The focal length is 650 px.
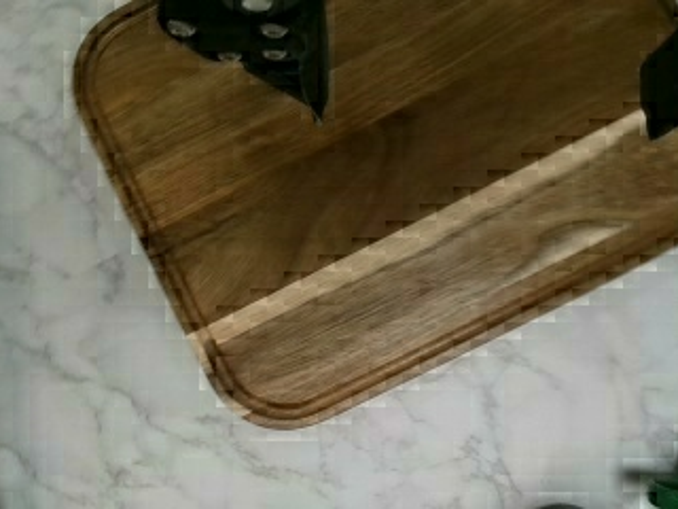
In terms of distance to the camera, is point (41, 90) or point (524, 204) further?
point (41, 90)

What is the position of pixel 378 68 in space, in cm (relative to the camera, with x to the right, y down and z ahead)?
(2.6, -12.4, 43.7)

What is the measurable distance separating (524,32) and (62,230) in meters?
0.342

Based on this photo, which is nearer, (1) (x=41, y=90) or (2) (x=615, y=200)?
(2) (x=615, y=200)

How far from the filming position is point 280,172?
438 millimetres

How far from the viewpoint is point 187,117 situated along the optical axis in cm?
44.7

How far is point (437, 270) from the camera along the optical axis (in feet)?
1.396

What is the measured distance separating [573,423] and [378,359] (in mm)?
132

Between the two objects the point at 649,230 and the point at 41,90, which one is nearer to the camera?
the point at 649,230

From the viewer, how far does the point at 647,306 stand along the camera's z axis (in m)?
0.423

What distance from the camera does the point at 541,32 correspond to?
1.412 feet

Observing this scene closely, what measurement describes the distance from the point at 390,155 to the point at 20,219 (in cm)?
26.2

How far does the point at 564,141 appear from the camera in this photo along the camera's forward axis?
16.65 inches

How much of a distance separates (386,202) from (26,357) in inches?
10.56

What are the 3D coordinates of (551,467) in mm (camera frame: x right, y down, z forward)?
(137, 137, 422)

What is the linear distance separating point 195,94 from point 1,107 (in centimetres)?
14.4

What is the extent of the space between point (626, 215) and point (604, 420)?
133 mm

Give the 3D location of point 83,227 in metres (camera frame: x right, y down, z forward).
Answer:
(-0.177, -0.018, 0.458)

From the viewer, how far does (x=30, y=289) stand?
1.505 feet

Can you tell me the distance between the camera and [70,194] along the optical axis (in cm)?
46.0

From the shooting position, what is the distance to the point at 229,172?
44.1 centimetres
